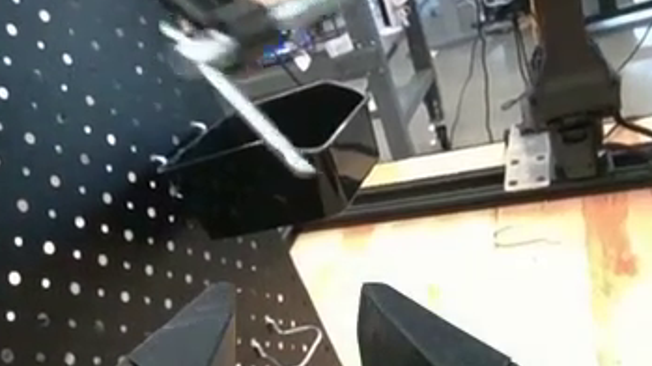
Depth estimate for pixel (561, 204), please. A rough figure will do. Reply in plain English.
Pixel (561, 204) is at a depth of 731 millimeters.
Depth estimate for pixel (645, 172), please. A rough figure will do. Reply in plain English.
Pixel (645, 172) is at a depth of 705 millimeters.
Depth estimate for pixel (71, 236), please. A rough figure will do. Reply in plain English.
Pixel (71, 236) is at a depth of 307 millimeters.
Depth estimate for pixel (0, 142), please. A rough figure will do. Reply in plain English.
Pixel (0, 142) is at a depth of 278 millimeters.
Depth estimate for pixel (434, 318), please. A rough figure will do. Reply in plain English.
Pixel (434, 318) is at a depth of 90 millimeters.
Depth estimate for pixel (314, 333), please. A rough figure will do. Reply in plain English.
Pixel (314, 333) is at a depth of 514 millimeters.
What's the camera depth reading for pixel (118, 40)? A rough figure will do. Reply in plain English.
Relative to the camera, pixel (118, 40) sits at a depth of 365 millimeters.
